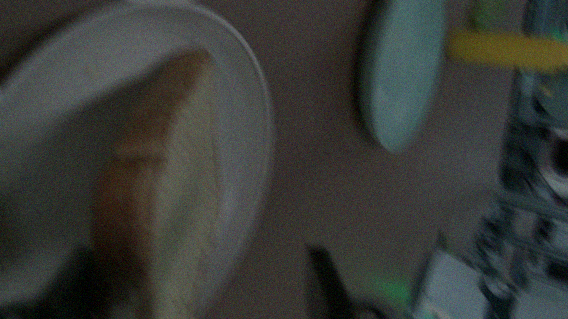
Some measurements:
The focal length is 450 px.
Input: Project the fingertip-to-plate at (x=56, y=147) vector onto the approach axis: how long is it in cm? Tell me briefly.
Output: 4.9 cm along the approach axis.
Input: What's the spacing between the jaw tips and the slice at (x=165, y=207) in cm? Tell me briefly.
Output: About 2.9 cm straight-line.
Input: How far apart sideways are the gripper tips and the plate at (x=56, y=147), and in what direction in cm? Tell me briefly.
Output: From here, 7.2 cm to the left.
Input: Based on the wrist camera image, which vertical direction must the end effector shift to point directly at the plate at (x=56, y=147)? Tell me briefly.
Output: Up, as the camera sees it.
